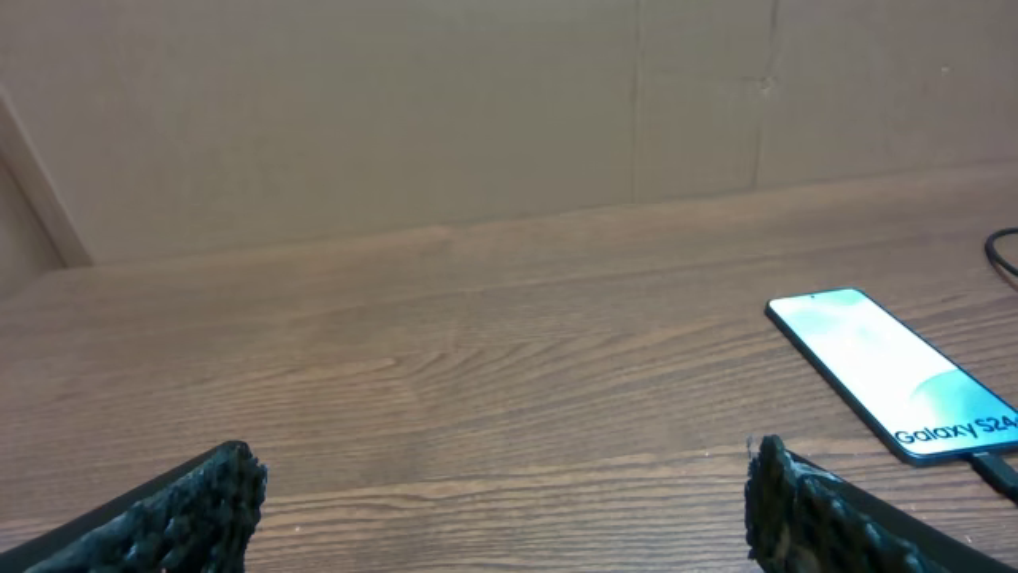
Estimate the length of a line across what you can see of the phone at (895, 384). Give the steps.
True size: about 15.5 cm
Opposite edges: (784, 298), (981, 451)
Size in the image = sqrt((981 - 784)^2 + (451 - 298)^2) = 249 px
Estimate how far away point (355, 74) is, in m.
0.548
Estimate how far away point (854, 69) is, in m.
0.559
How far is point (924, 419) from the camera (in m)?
0.288
